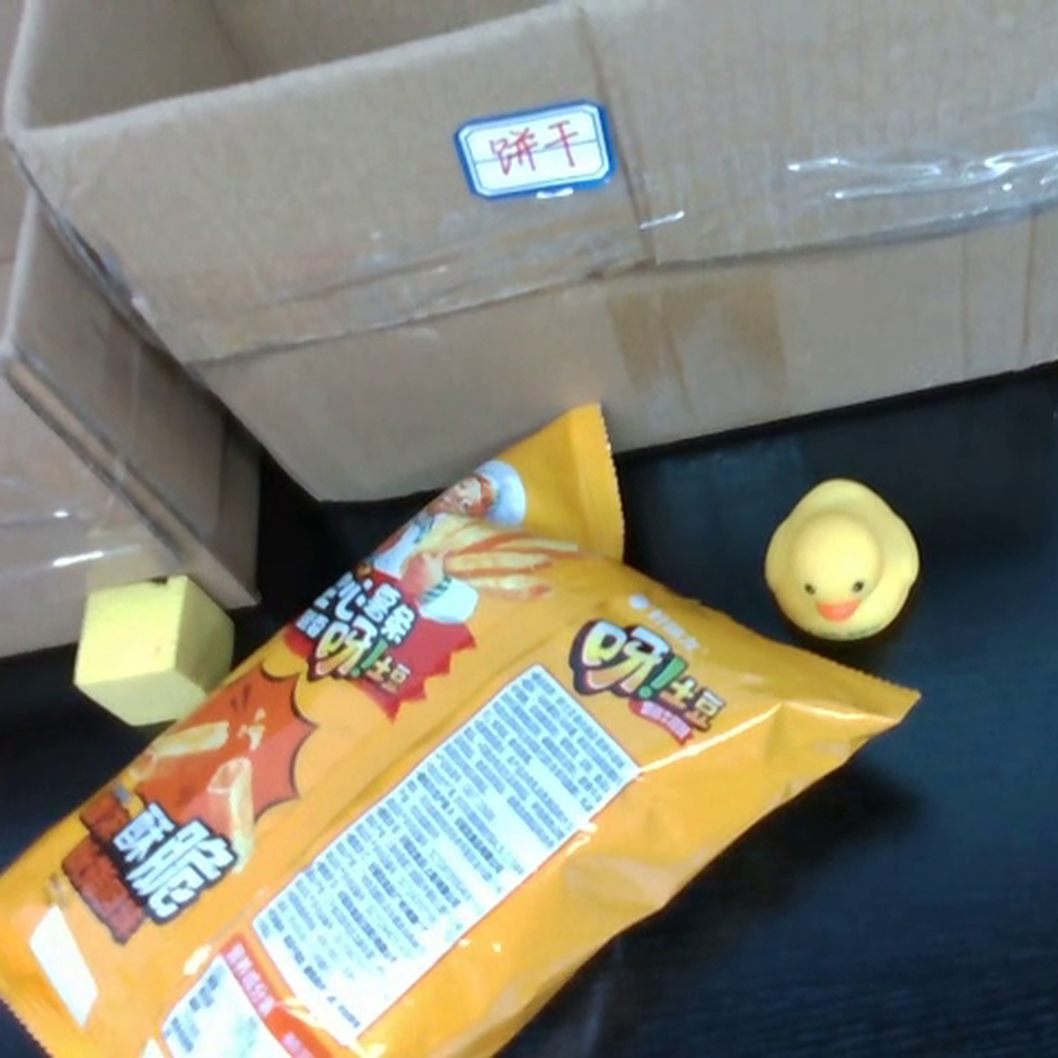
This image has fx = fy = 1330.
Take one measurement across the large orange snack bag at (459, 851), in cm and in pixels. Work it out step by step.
True span: about 13.2 cm
Edges: (280, 636), (565, 978)
Span in pixels = sqrt((565 - 280)^2 + (978 - 636)^2) = 445 px
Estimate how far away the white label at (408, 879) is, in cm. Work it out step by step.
True span: about 10.0 cm
Edges: (293, 988), (586, 714)
Span in pixels = sqrt((586 - 293)^2 + (988 - 714)^2) = 401 px
Depth = focal length * true span / span in pixels = 1330 * 10.0 / 401 = 33.2 cm
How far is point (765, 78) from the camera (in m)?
0.330
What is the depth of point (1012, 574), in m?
0.429
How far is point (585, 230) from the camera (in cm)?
36.9
